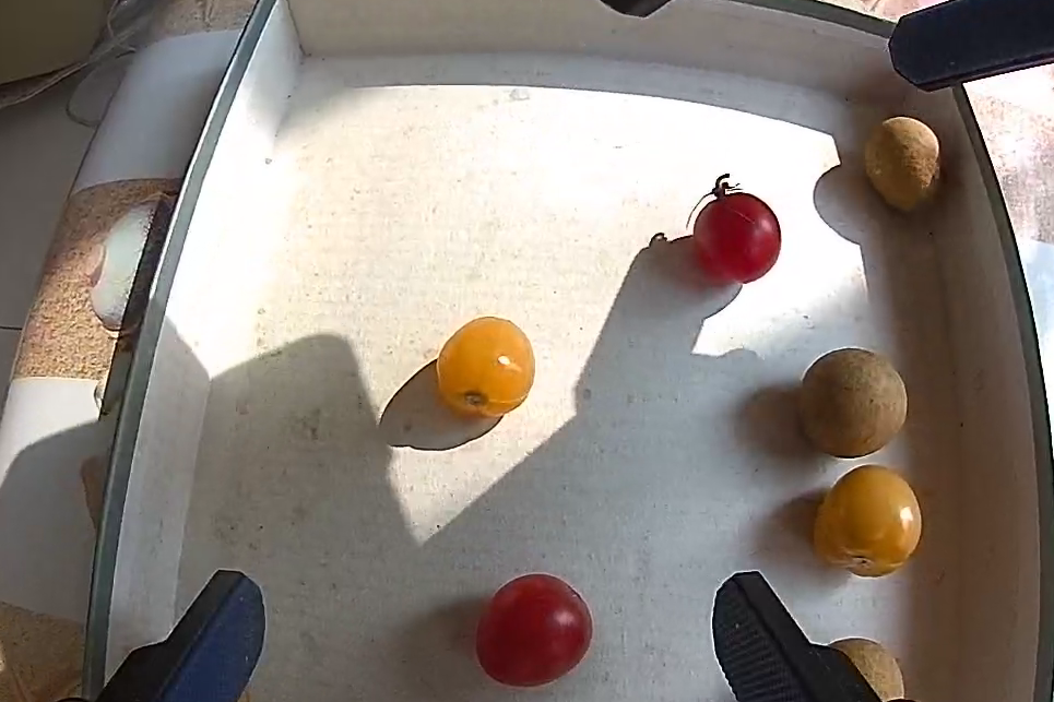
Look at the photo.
If the white tray at (x=994, y=352) is the target, which direction of camera turn would worsen the aim, right or left?
Answer: left
Which border of the image, right or left, is nearer to the white tray at (x=994, y=352)?
Answer: right
